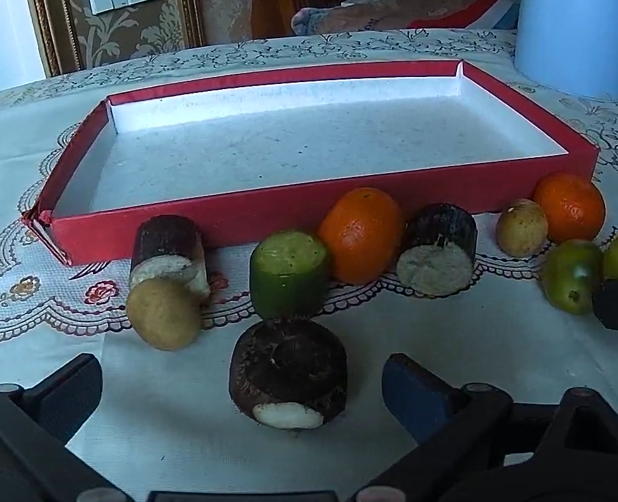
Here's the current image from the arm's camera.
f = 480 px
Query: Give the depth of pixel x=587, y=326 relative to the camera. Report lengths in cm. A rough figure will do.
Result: 19 cm.
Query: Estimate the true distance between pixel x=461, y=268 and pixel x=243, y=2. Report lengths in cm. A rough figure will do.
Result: 123 cm.
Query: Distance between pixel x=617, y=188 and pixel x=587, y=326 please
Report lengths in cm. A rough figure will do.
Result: 15 cm.
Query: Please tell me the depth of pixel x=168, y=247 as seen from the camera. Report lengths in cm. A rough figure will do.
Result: 19 cm.
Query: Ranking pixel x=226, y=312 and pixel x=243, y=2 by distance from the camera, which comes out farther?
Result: Pixel x=243, y=2.
